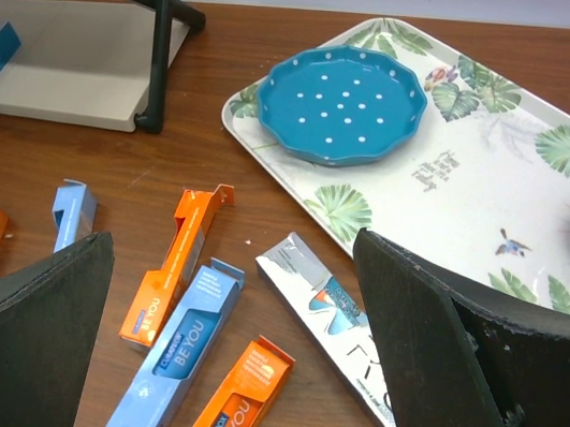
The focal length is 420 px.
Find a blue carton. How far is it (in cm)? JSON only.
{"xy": [152, 399], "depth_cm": 33.3}
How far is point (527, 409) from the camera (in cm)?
6.3
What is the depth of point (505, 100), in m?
0.501
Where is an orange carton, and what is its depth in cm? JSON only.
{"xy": [235, 410], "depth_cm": 32.8}
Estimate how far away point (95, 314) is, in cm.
13.1
